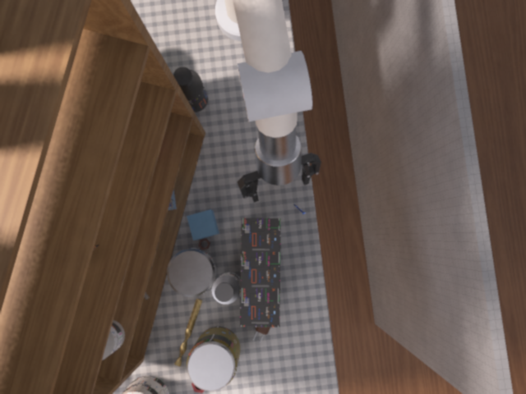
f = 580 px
Where along the depth axis is the bottle at (227, 288), counting from the camera? Answer in centimeters. Format: JSON
Answer: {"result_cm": 90.6}
Camera-to-point (40, 253) range? Answer in centimeters. Format: JSON
Answer: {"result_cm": 53.7}
Checking: how far is the block at (203, 225) from my camera right now? Answer in centimeters. Format: JSON
Answer: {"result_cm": 100.8}
Which is at less depth: the box at (260, 272) or point (199, 309)? Format: JSON
Answer: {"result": "box at (260, 272)"}
Please estimate how far the block at (203, 225) lies from the bottle at (227, 288). Answer in centimeters. Format: JSON
Answer: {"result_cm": 14.7}
Camera-to-point (361, 96) range? Answer in centimeters. Format: JSON
Answer: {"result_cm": 170.0}
